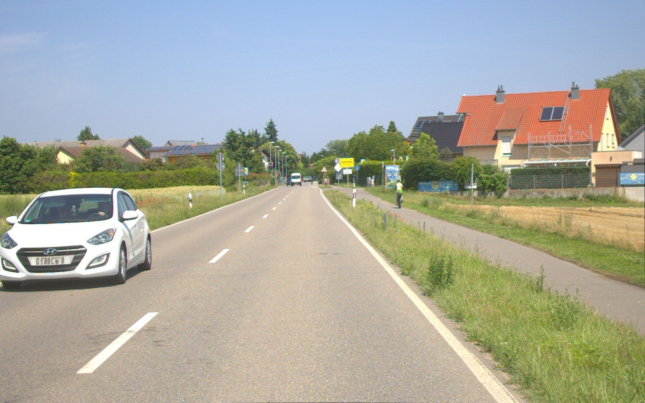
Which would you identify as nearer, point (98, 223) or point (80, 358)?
point (80, 358)

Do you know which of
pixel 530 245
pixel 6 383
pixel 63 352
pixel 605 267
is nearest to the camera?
pixel 6 383

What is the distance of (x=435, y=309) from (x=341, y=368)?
14.0 ft

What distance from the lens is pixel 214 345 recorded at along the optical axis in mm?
10489

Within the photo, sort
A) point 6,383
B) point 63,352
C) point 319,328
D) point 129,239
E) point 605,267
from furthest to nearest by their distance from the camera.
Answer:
point 605,267, point 129,239, point 319,328, point 63,352, point 6,383

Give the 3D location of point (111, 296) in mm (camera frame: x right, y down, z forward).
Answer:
(-2771, 1294, 15228)

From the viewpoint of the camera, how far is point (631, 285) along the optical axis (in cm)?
2069

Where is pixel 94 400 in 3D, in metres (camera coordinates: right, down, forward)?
(-1.54, 1.38, 7.86)

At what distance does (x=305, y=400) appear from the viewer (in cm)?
786

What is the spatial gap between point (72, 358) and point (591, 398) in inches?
185

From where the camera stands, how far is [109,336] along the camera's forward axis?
11.1 metres

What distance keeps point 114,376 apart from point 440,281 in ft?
21.6

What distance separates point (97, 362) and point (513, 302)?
5.43 metres

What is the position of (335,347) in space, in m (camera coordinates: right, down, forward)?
(0.13, 1.34, 10.36)

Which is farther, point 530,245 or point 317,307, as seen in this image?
point 530,245

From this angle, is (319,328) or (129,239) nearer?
(319,328)

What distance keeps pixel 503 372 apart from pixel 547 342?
2.70 feet

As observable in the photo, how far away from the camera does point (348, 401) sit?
25.6ft

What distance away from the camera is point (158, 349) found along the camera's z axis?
10.2 metres

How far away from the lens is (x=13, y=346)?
35.2ft

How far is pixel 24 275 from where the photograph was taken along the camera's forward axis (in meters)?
17.2

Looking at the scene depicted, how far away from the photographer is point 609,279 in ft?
71.4

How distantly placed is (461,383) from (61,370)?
10.4 ft
